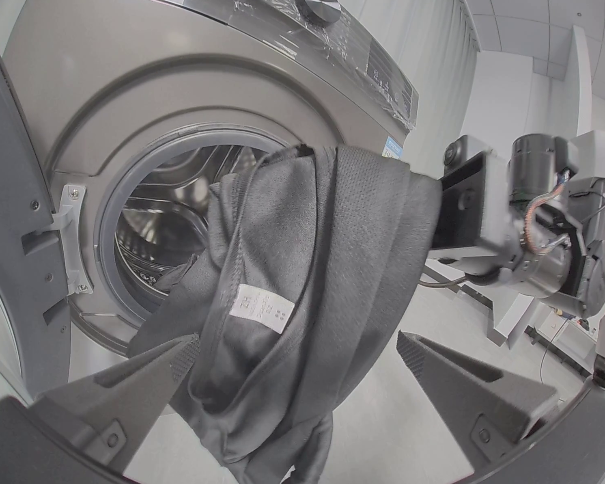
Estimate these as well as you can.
<question>hey which is further back, the spot at 292,106 or the spot at 393,124</question>
<answer>The spot at 393,124</answer>
<question>Which one is farther, camera-wise: the spot at 299,86 or the spot at 387,109?</question>
<answer>The spot at 387,109</answer>
<question>From the viewpoint of this shot, is the spot at 179,130 under 30 cm away? Return a boolean.</question>
<answer>True</answer>
<question>Out of the spot at 482,161 and the spot at 384,105, which is closer in?</question>
<answer>The spot at 482,161</answer>
